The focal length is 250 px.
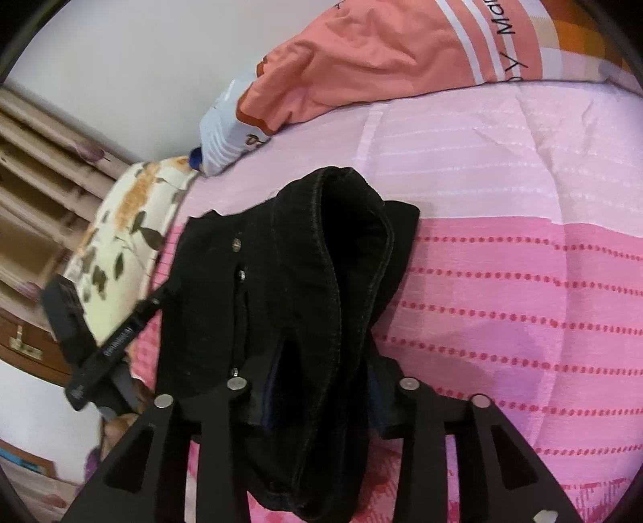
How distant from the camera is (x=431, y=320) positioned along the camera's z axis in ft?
0.376

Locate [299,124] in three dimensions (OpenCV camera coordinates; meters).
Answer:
(-0.029, -0.195, 0.280)

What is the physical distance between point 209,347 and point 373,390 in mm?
132

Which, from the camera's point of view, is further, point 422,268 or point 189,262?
point 189,262

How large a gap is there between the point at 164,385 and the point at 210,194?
291 millimetres

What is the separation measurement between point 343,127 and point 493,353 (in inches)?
9.16

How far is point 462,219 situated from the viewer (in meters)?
0.121

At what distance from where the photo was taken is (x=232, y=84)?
29.7 centimetres

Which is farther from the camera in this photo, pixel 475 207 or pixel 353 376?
pixel 475 207

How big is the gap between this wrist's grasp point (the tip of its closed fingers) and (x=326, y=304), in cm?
4.9

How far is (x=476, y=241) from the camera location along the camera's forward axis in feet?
0.369

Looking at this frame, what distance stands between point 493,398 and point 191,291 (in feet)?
0.764

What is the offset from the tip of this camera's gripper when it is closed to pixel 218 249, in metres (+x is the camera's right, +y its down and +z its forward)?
(-0.086, -0.056, 0.061)

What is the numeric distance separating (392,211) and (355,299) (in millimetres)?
63

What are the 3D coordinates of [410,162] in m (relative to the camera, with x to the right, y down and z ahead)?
(0.064, -0.079, 0.156)

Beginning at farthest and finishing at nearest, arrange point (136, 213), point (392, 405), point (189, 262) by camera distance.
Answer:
1. point (136, 213)
2. point (189, 262)
3. point (392, 405)

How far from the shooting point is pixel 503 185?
110mm

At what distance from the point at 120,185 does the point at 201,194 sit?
0.381m

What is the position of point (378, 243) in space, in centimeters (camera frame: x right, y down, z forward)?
(2.5, -1.3, 10.6)

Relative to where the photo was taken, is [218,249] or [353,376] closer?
[353,376]

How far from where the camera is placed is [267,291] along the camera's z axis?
0.125 meters

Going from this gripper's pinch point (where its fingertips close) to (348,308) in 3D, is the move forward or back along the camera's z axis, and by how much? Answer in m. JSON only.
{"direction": "back", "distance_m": 0.030}

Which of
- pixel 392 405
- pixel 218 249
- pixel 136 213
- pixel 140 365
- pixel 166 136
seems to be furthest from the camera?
pixel 166 136

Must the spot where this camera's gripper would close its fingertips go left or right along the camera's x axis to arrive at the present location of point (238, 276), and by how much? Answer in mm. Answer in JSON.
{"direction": "left", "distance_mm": 55}

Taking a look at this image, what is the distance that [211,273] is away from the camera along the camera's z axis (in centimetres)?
18.5

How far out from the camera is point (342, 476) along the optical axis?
0.079 m

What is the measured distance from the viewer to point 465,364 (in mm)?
96
